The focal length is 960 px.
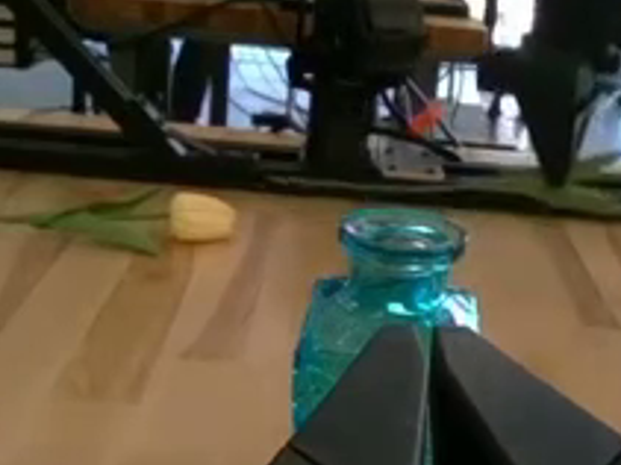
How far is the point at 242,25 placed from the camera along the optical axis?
5.619ft

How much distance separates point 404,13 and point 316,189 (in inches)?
6.06

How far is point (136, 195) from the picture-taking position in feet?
2.408

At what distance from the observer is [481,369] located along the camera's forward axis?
9.2cm

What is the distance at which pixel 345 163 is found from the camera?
76.3 cm

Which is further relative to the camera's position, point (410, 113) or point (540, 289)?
point (410, 113)

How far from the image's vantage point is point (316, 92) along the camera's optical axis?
74.9 centimetres

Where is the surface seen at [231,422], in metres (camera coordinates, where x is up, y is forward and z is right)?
(-0.088, 0.448, -0.036)

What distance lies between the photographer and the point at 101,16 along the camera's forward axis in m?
1.730

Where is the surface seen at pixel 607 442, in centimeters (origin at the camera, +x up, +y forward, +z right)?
(-1.7, 7.6, 2.4)

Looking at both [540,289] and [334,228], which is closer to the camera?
[540,289]

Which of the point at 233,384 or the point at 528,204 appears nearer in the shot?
the point at 233,384

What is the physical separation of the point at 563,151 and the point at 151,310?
0.286 meters

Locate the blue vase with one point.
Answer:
[345,331]

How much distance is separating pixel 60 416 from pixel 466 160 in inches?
18.46

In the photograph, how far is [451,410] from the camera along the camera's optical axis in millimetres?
89

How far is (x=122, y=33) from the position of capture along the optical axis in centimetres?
172.5

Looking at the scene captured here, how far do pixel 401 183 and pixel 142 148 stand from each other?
20.9cm
